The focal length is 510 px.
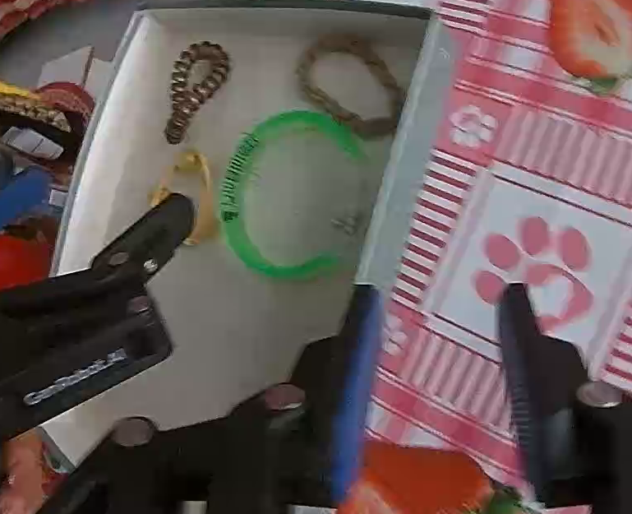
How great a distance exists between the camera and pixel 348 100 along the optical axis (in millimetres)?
226

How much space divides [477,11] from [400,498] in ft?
0.732

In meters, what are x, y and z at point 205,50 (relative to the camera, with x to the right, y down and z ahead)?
(-0.068, -0.114, 0.270)

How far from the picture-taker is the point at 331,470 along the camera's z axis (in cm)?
7.5

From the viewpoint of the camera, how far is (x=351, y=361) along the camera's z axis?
9.6 centimetres

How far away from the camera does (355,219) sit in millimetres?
217

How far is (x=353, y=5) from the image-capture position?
0.197 m

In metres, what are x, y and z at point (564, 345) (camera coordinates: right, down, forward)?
(0.048, 0.019, 0.091)

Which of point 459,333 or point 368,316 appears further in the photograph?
point 459,333

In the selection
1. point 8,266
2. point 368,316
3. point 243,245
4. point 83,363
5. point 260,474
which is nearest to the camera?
point 260,474

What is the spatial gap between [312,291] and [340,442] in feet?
0.484

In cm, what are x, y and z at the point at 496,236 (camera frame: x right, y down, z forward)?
(7.1, -0.7, 19.0)

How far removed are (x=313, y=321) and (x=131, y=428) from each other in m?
0.145

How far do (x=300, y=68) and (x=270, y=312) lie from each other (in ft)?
0.394

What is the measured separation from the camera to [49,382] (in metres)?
0.133

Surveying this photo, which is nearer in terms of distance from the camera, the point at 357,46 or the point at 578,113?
the point at 578,113

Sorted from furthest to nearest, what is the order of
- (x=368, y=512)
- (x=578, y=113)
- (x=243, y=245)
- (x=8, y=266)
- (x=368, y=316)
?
(x=8, y=266)
(x=243, y=245)
(x=368, y=512)
(x=578, y=113)
(x=368, y=316)

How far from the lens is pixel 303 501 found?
0.251 ft

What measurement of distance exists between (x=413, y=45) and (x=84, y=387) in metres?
0.184

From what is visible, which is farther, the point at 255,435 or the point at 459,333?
the point at 459,333

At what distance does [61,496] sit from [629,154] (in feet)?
0.664

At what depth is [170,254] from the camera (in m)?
0.183

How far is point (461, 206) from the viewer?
0.654 ft
